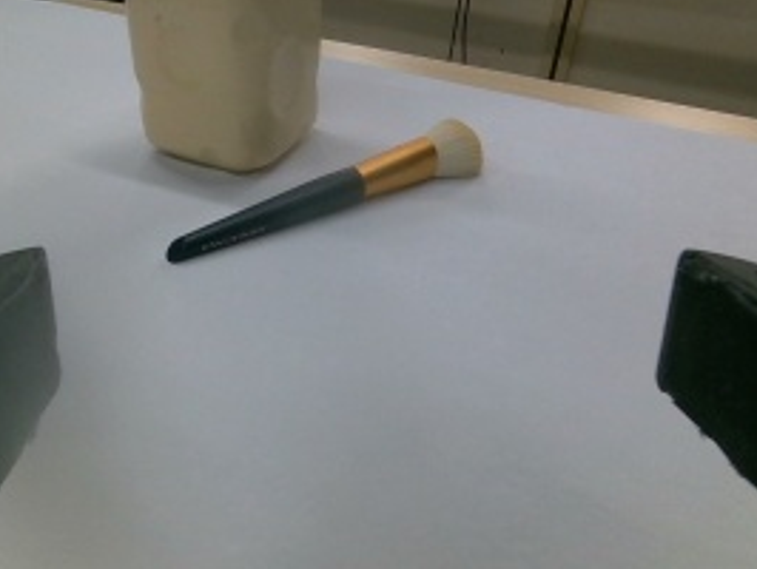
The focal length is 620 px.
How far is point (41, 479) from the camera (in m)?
0.18
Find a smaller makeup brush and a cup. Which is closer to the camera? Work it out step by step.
Smaller makeup brush: at (442, 155), depth ≈ 31.6 cm
Cup: at (223, 7), depth ≈ 27.4 cm
Compare the depths: 27.4 < 31.6
Closer to the camera: cup
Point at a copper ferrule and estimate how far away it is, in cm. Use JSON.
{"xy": [399, 166], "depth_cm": 30.8}
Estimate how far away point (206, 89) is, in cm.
30.1
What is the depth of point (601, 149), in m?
0.35
